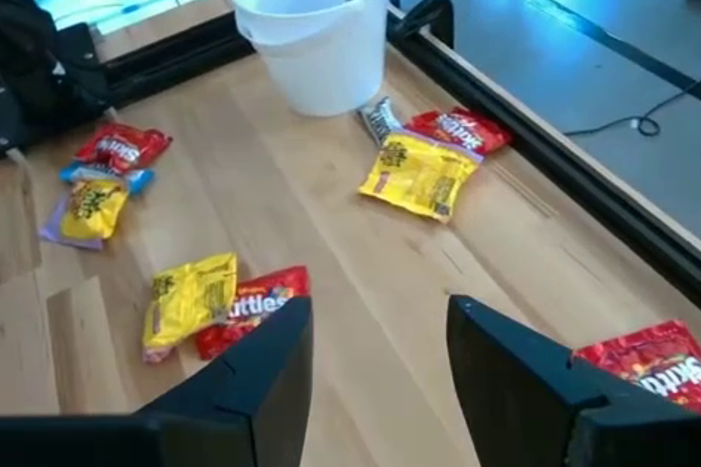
Question: what's the in-plane offset to the white bucket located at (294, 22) from the tool tip's line
Tell me briefly.
Answer: Roughly 0.050 m to the left and 0.079 m up.

Question: Going 0.1 m along the direction the fingers point: short of the yellow candy pack located at (194, 289) still? Return a boolean.
Answer: true

Question: Lateral offset direction of the yellow candy pack located at (194, 289) relative to the TCP: left or right? Tell me briefly.
Answer: Left!

Question: Identify whether the yellow candy pouch located at (100, 196) is left or right of the gripper in the image. Tell me briefly.
Answer: Left for the yellow candy pouch located at (100, 196).

Question: Tell me the distance between the camera and the yellow candy pouch located at (100, 196). Tell me briefly.
Answer: 0.423 m.

Question: What is the projected distance from the fingertips to the white bucket along the approach direction? Tell me briefly.
Answer: About 0.328 m.

